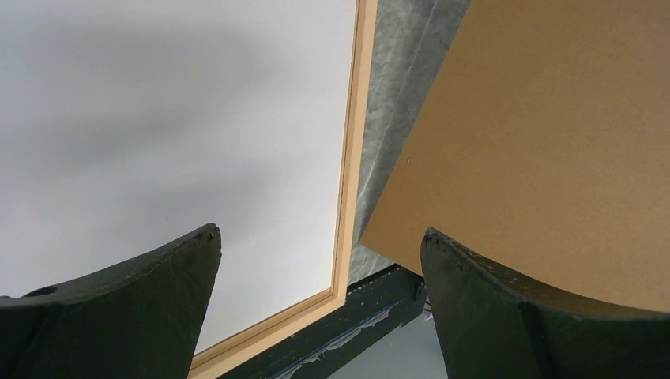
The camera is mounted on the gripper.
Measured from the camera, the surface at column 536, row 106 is 0.303 m away.
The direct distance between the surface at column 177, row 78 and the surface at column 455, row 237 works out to 0.288 m.
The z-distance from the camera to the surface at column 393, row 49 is 0.354 m.
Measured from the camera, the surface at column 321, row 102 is 0.305 m away.
